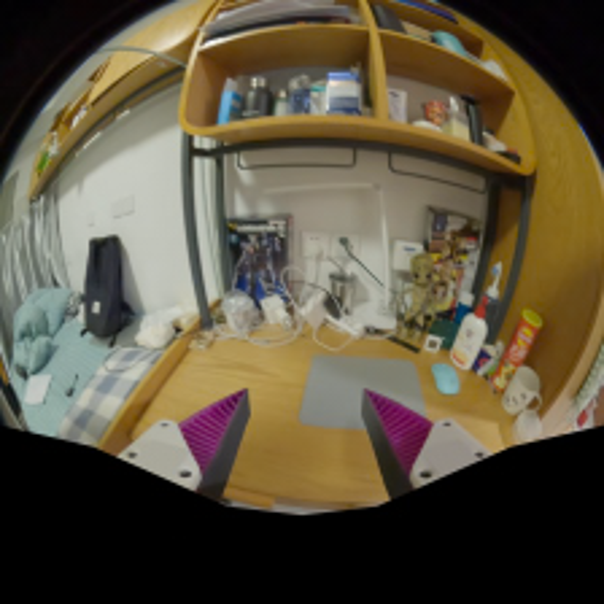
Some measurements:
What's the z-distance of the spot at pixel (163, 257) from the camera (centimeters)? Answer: Around 82.7 centimeters.
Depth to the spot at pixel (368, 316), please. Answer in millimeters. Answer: Approximately 707 millimeters.
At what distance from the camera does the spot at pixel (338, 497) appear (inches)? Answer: Close to 10.5 inches.
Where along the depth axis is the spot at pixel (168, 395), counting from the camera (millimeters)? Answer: Looks like 448 millimeters.
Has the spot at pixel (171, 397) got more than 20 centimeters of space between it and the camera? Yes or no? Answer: Yes.
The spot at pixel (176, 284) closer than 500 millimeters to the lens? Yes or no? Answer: No.
